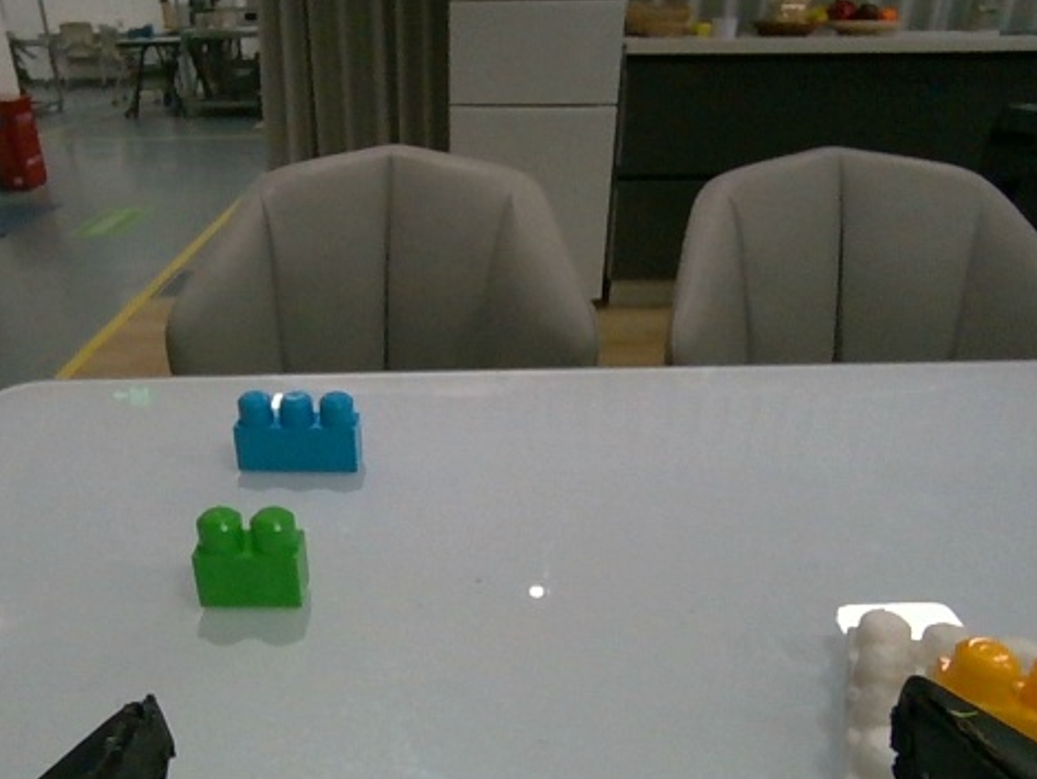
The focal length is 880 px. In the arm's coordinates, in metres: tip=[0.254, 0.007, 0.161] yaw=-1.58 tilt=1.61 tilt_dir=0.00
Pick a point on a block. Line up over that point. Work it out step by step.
Block: pixel (1027, 696)
Spot straight below the gripper: below the image
Gap right in the image ≈ 0.269 m
Gap up in the image ≈ 0.227 m
Image right, in the arm's axes = (cos(yaw), sin(yaw)) = (cos(-1.58), sin(-1.58)) = (-0.009, -1.000)
Image up, in the arm's axes = (-sin(yaw), cos(yaw)) = (1.000, -0.009)
Move = gap right * image right + gap up * image up = 0.269 * (-0.009, -1.000) + 0.227 * (1.000, -0.009) = (0.225, -0.271) m
Target = tip + move = (0.254, 0.007) + (0.225, -0.271) = (0.479, -0.264) m
Length of the move = sqrt(0.225^2 + (-0.271)^2) = 0.352 m
Already lined up (within 0.02 m)? 0.352 >= 0.02, so no
